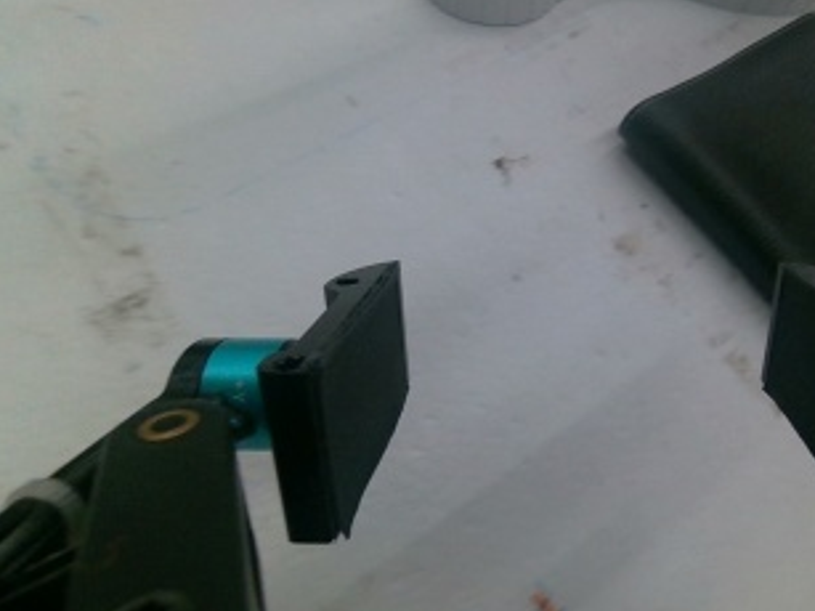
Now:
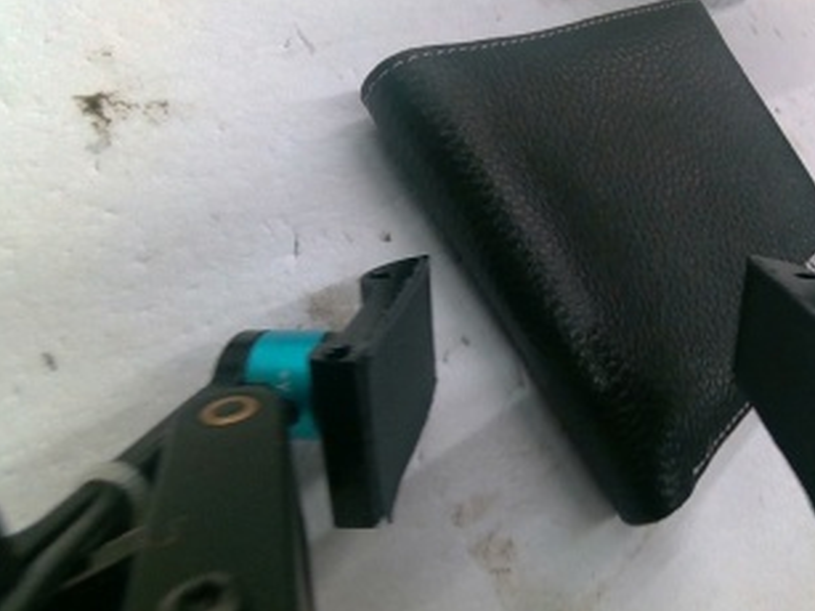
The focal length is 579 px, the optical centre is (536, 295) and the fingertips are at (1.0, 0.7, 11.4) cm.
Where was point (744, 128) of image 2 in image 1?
out of view
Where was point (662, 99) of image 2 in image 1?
[798, 90]
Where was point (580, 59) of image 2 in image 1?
[739, 79]
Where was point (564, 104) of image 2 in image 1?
[735, 109]
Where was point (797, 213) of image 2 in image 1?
out of view
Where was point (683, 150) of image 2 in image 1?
out of view
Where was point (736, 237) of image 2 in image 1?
out of view
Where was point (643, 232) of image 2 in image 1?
[799, 177]
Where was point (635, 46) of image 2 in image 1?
[776, 59]
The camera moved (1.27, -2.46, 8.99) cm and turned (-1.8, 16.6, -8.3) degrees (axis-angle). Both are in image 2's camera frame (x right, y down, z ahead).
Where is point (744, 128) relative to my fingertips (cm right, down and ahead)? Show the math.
Same point in image 1: out of view, so can't triangulate
Depth by eye ≈ 15.7 cm
Right of the camera = (x − centre x) × depth ÷ focal length = (744 − 536) × 15.7 ÷ 579 = 5.6 cm
Down from the camera = (y − centre y) × depth ÷ focal length = (128 − 295) × 15.7 ÷ 579 = -4.5 cm
Offset = (right, down, depth) − fingertips = (5.6, -4.5, 15.7) − (1.0, 0.7, 11.4) = (4.6, -5.2, 4.3) cm
Between the fingers? no
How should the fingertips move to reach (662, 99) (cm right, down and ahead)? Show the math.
Same point in image 1: (798, 90)
Lens distortion: small, but the parallax is too slight for a reliable depth
Depth by eye ≈ 14.3 cm
Right of the camera = (x − centre x) × depth ÷ focal length = (662 − 536) × 14.3 ÷ 579 = 3.1 cm
Down from the camera = (y − centre y) × depth ÷ focal length = (99 − 295) × 14.3 ÷ 579 = -4.8 cm
Offset = (right, down, depth) − fingertips = (3.1, -4.8, 14.3) − (1.0, 0.7, 11.4) = (2.1, -5.5, 2.9) cm
Between the fingers? no
